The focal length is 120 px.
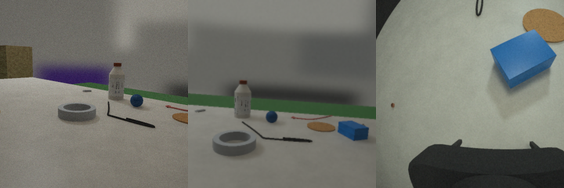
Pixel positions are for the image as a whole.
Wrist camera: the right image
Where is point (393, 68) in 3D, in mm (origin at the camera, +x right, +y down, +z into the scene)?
(-219, -68, 295)

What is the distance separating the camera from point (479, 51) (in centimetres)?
20.6

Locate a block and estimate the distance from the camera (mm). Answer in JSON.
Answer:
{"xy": [522, 57], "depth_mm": 138}

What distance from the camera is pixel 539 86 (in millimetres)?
156

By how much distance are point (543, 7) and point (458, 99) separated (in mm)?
263

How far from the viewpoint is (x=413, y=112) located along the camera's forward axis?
0.226 m

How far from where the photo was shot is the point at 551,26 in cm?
16.6

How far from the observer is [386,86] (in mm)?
288

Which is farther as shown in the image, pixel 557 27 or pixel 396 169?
pixel 396 169

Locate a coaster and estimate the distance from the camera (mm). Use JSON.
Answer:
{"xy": [547, 24], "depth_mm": 169}

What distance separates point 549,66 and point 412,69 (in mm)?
273

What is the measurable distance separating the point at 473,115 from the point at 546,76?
0.125 metres

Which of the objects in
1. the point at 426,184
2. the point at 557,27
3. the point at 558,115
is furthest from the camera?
the point at 557,27

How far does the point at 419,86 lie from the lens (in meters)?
0.236

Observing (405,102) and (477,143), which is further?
(405,102)

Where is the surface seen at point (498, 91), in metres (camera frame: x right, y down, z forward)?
(0.042, -0.004, 0.176)

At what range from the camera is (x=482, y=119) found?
0.174 metres

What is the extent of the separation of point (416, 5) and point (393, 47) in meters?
0.207

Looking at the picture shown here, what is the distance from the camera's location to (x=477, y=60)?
7.95 inches
